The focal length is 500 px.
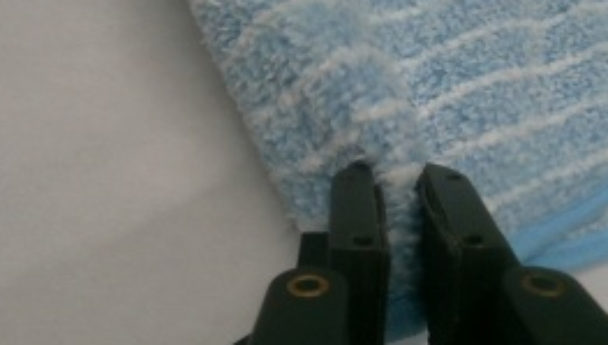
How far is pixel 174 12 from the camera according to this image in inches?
6.09

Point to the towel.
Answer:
[456, 28]

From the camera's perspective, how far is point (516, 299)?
64 mm

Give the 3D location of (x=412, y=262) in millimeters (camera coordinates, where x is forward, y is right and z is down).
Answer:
(94, 21, 17)

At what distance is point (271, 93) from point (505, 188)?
0.065 m

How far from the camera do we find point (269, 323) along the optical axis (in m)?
0.062

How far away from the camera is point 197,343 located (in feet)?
0.355

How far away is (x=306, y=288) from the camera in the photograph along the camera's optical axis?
0.068m

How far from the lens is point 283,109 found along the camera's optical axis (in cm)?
10.2

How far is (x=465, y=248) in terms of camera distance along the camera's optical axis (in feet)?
0.237

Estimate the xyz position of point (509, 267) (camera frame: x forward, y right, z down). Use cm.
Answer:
(7.2, 3.0, 1.4)

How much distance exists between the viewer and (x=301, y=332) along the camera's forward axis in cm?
6.0
